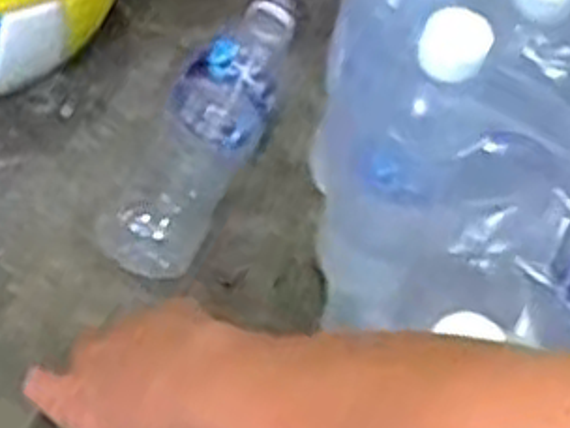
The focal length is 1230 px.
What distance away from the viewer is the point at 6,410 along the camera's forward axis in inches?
26.42

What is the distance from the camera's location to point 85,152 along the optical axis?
2.592 ft

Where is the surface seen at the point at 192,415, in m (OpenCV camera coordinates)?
(-0.036, 0.080, 0.482)

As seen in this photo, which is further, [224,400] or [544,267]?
[544,267]

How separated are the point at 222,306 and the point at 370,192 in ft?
0.44

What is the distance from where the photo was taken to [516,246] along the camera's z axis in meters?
0.52

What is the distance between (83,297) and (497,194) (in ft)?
0.95

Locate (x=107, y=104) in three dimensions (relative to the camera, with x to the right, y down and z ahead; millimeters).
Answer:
(-116, -72, 810)

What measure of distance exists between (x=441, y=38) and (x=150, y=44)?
318 millimetres

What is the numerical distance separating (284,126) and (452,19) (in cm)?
28.3

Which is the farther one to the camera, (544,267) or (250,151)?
(250,151)

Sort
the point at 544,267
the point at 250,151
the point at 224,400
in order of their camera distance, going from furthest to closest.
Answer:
the point at 250,151, the point at 544,267, the point at 224,400

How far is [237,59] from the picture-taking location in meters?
0.76

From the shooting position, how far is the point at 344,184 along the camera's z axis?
701mm

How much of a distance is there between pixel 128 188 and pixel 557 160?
1.024 ft

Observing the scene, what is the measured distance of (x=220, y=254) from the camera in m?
0.78

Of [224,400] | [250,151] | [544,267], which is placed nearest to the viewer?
[224,400]

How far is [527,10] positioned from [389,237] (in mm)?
136

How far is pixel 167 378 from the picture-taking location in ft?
1.67

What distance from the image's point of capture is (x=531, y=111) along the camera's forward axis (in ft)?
1.83

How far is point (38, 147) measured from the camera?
2.565ft

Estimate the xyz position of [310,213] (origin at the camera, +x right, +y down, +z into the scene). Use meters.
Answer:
(0.016, 0.000, 0.779)
